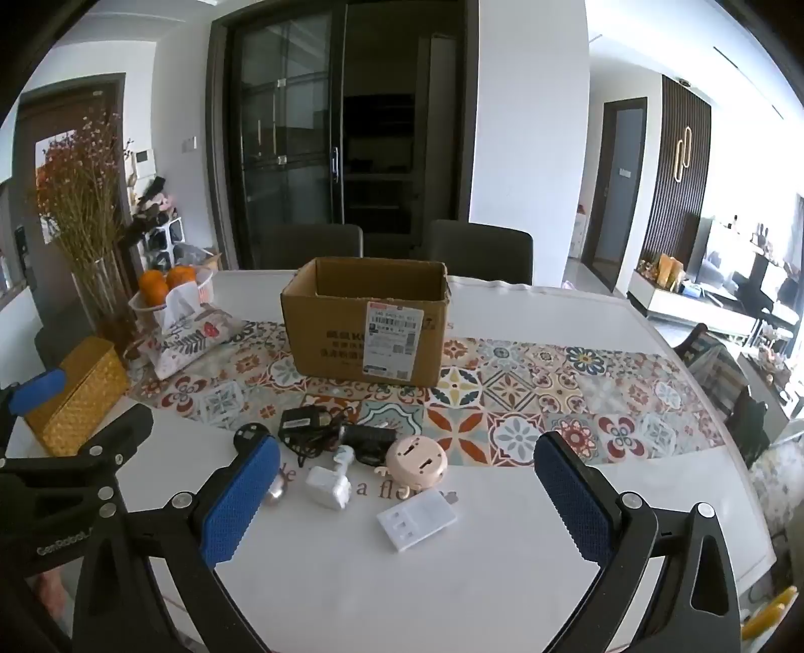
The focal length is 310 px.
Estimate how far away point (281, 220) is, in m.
1.724
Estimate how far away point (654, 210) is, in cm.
186.3
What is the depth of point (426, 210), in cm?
173.4
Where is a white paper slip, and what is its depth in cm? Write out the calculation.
Pixel: (392, 327)
Endpoints: (364, 337), (417, 345)
Size in pixels = sqrt((417 - 364)**2 + (345 - 337)**2) = 54 px
Real size ~ 7.4 cm
Depth = focal length * real size / size in pixels = 310 * 7.4 / 54 = 42.5 cm
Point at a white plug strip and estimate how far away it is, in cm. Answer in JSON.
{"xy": [425, 513], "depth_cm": 30.0}
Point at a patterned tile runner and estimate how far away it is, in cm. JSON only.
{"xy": [618, 407], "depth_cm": 44.3}
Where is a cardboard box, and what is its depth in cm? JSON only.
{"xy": [358, 318], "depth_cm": 41.1}
